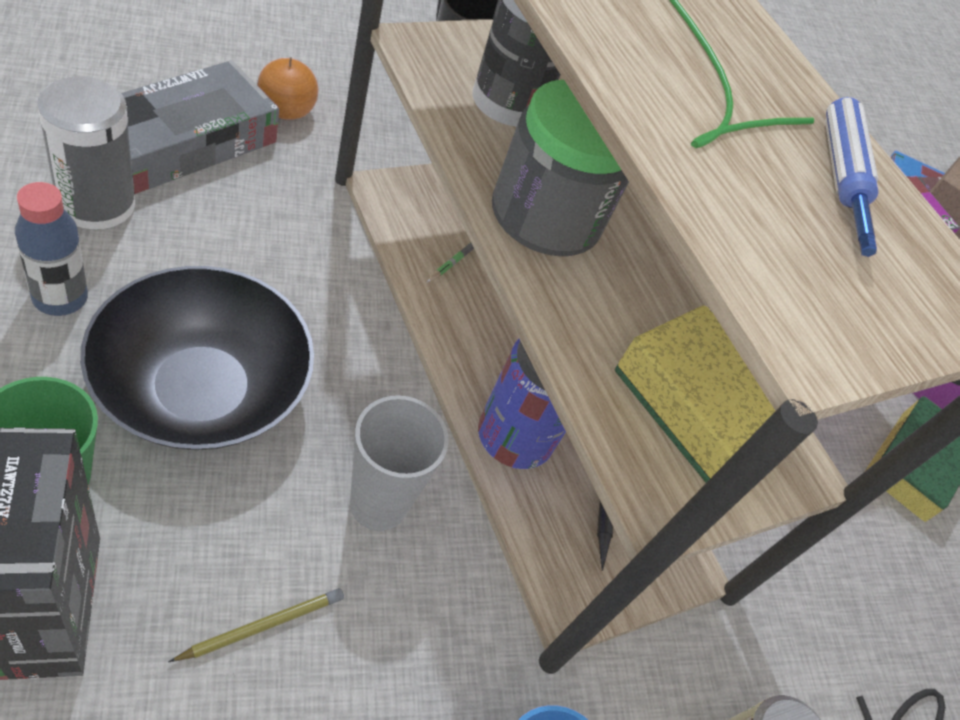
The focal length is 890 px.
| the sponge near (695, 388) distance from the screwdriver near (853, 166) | 0.164 m |
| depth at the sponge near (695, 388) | 0.566 m |
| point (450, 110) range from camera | 0.724 m |
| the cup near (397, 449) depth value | 0.689 m |
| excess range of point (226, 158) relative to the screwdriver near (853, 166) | 0.405 m |
